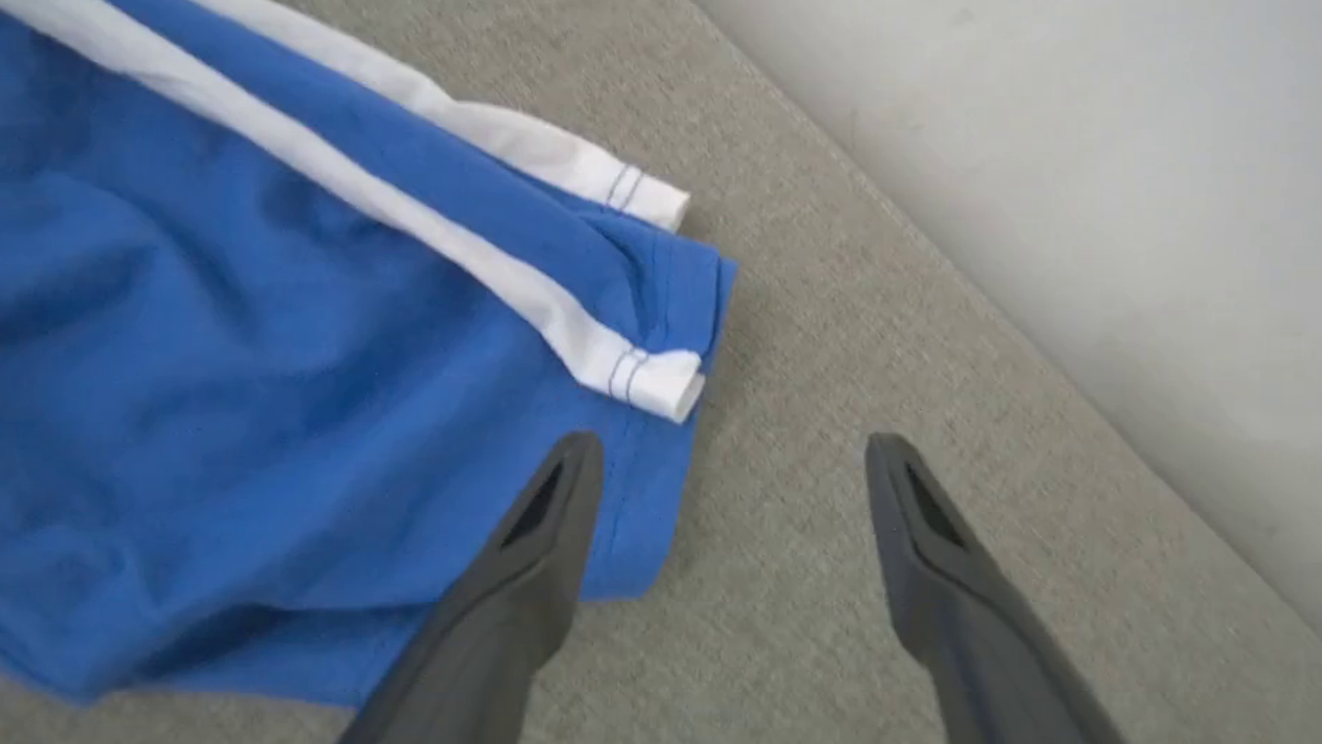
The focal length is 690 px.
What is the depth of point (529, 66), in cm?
22.5
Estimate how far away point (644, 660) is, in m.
0.183
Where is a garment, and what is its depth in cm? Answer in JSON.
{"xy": [193, 353], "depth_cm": 15.6}
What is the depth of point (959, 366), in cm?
24.3
